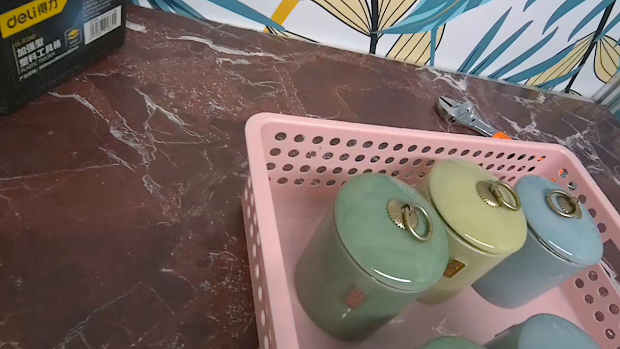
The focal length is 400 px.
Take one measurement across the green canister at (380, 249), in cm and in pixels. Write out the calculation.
Physical size: about 11.0 cm
Endpoints: (330, 334), (415, 190)
Size in the image = sqrt((415 - 330)^2 + (334 - 190)^2) = 167 px
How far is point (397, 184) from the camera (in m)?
0.269
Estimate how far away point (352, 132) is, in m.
0.304
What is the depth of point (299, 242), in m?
0.319
